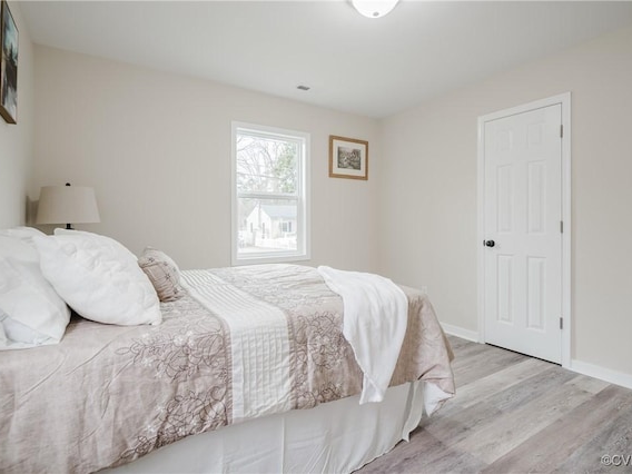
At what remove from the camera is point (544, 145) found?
2.86 metres

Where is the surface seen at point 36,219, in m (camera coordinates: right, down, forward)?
(-2.02, -0.12, 2.49)

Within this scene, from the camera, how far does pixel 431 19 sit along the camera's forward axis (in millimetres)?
2313

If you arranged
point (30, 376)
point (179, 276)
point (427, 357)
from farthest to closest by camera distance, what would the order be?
point (179, 276)
point (427, 357)
point (30, 376)

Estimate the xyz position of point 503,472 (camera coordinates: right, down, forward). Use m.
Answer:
(0.87, 1.09, 1.60)

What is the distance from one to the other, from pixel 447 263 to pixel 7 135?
3.70 m

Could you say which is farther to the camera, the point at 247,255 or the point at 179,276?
the point at 247,255

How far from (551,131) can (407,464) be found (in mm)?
2712

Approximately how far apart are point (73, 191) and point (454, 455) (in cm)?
283

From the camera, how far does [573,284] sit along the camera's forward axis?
107 inches

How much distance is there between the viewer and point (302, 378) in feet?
4.58

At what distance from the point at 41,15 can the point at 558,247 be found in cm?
410

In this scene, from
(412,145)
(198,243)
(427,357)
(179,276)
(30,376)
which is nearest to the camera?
(30,376)

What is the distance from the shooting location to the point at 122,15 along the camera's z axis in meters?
2.28

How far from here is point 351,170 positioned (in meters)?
4.28

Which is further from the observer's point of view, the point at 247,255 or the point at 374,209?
the point at 374,209

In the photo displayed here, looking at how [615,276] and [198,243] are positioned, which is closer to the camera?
[615,276]

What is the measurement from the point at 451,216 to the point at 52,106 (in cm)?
370

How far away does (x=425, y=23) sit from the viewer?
236cm

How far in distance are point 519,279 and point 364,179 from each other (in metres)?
2.11

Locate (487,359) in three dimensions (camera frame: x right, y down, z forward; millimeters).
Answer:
(1465, 1048, 2941)

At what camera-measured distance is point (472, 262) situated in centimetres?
346

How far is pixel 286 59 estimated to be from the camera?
287 centimetres
